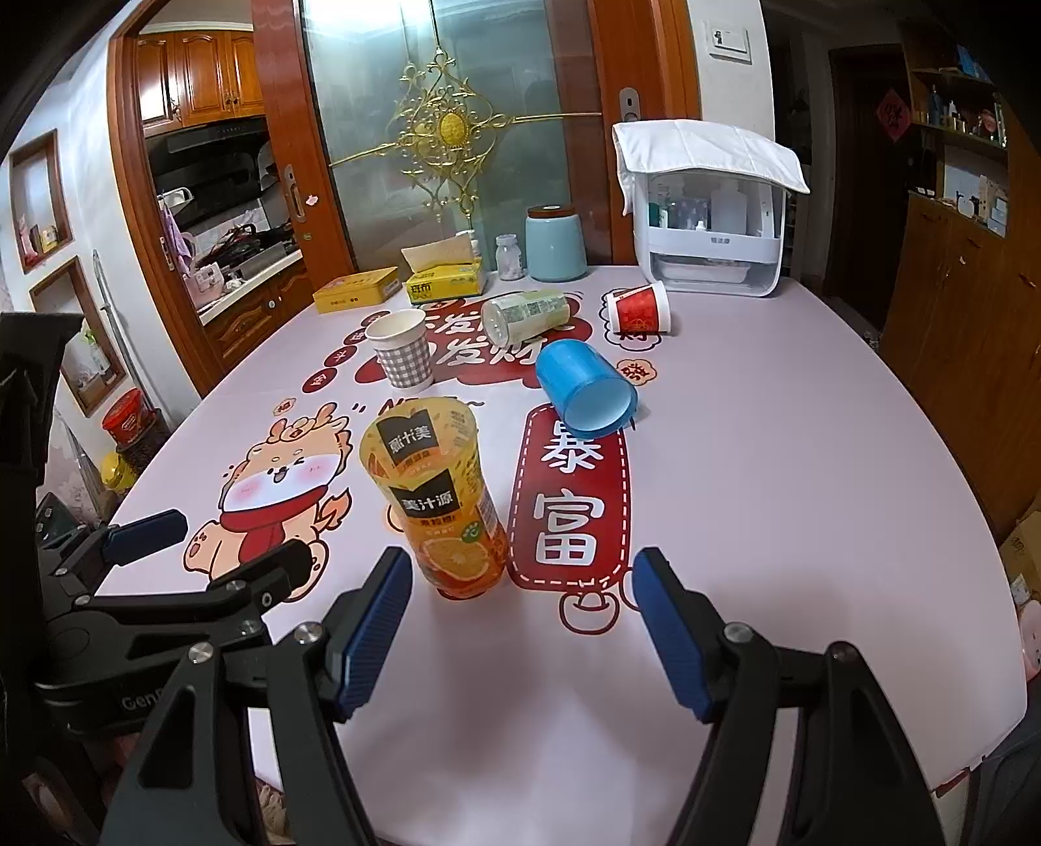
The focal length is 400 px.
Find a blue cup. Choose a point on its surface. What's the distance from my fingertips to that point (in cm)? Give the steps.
Where the fingertips would meet: at (525, 558), depth ≈ 12.9 cm
Blue cup: at (594, 401), depth ≈ 34.5 cm
Forward = object depth − fingertip depth = 34.5 − 12.9 = 21.6 cm
Right of the fingertips ≈ 6.3 cm
Down from the fingertips ≈ -7.8 cm
Straight-line distance = √(forward² + right² + down²) = √(21.6² + 6.3² + (-7.8)²) = 23.8 cm
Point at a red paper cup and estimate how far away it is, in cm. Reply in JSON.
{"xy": [637, 310], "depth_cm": 46.8}
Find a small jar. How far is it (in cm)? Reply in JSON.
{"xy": [507, 254], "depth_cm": 68.9}
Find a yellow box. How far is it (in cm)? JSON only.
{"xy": [374, 286], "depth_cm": 71.0}
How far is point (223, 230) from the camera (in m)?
1.510
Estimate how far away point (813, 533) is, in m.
0.253
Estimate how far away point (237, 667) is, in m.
0.064
